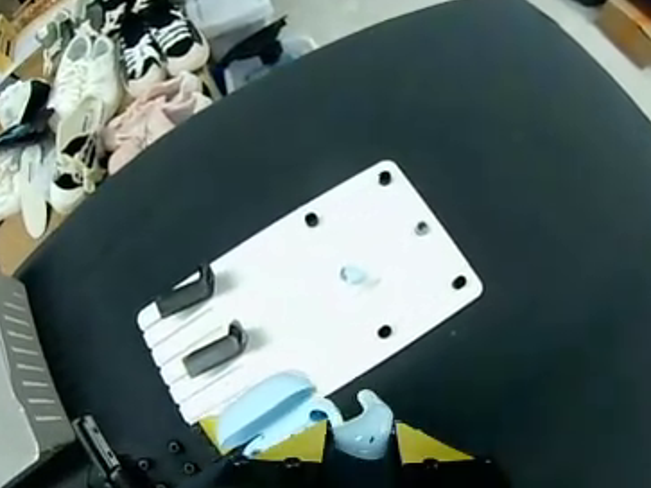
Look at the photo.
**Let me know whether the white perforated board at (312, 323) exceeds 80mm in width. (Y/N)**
Y.

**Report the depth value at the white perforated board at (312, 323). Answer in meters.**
0.328m.

